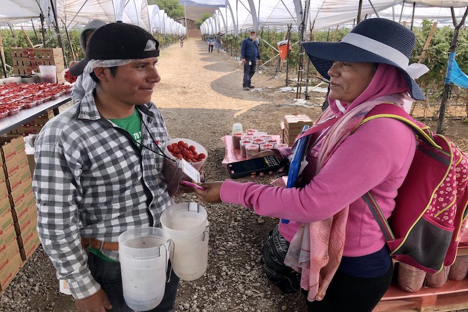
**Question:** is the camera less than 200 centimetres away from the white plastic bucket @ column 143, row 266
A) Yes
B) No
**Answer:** A) Yes

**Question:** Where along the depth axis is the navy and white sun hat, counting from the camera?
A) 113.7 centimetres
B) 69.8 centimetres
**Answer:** A) 113.7 centimetres

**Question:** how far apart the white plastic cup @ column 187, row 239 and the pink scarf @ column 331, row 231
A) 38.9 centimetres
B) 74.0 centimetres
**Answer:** A) 38.9 centimetres

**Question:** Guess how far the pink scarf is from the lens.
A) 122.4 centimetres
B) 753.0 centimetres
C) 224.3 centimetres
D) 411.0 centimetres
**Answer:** A) 122.4 centimetres

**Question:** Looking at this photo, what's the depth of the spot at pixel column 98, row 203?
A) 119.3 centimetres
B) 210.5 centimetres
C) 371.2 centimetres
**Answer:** A) 119.3 centimetres

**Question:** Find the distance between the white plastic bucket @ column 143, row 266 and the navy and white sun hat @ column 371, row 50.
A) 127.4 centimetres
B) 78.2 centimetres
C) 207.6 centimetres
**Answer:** B) 78.2 centimetres

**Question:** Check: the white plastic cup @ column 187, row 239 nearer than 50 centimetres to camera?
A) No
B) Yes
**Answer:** A) No

